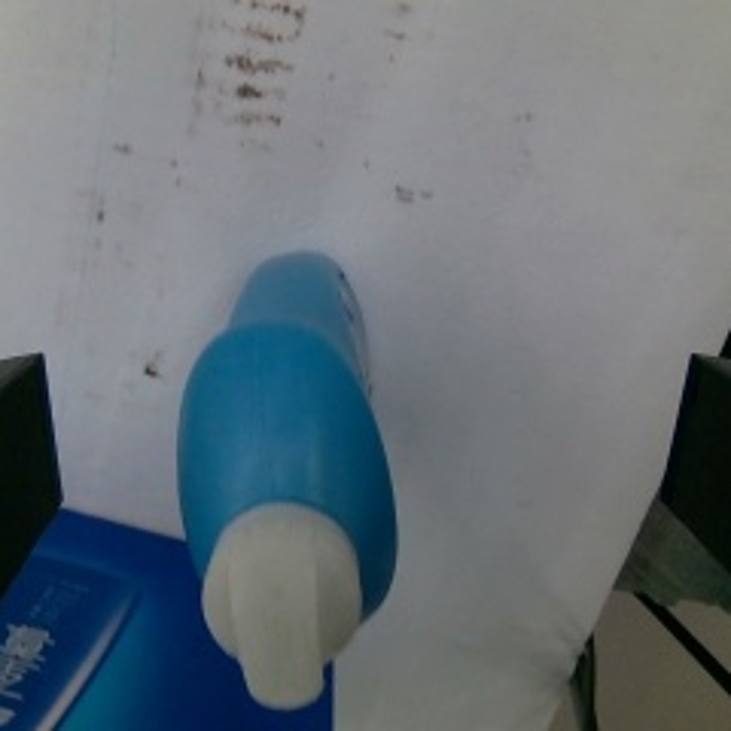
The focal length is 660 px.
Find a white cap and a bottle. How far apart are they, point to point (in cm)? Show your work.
White cap: pixel (281, 586), depth ≈ 13.1 cm
Bottle: pixel (284, 476), depth ≈ 14.6 cm
Gap across the image ≈ 1.9 cm
Depth gap = 14.6 - 13.1 = 1.5 cm
Distance = sqrt(gap across the image^2 + depth gap^2) = sqrt(1.9^2 + 1.5^2) = 2.4 cm
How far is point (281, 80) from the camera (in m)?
0.28
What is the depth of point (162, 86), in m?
0.28
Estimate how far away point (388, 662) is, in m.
0.36
